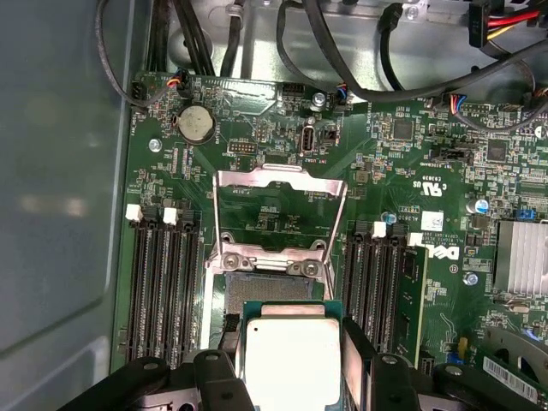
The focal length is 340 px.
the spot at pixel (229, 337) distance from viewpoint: 5.1 in
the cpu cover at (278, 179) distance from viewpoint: 6.0 in
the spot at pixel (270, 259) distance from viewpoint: 7.7 in
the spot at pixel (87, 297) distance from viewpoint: 6.9 in
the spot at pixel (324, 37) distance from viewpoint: 5.8 in
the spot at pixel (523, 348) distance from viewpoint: 6.1 in
